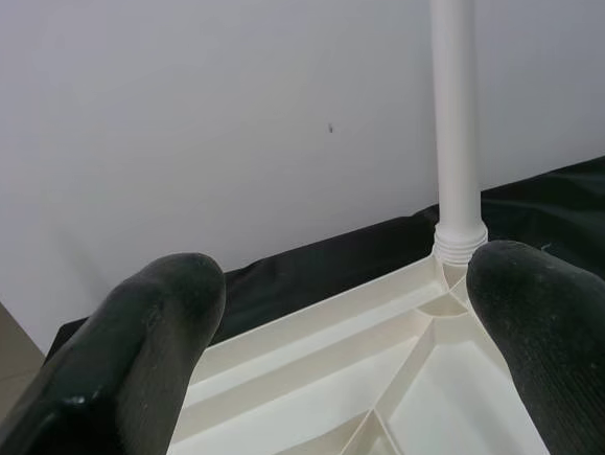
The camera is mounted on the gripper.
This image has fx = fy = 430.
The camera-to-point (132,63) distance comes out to 19 inches.
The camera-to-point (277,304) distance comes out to 19 inches.
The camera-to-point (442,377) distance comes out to 13 inches.
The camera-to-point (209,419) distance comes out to 14 inches.
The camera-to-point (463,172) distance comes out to 14 inches.
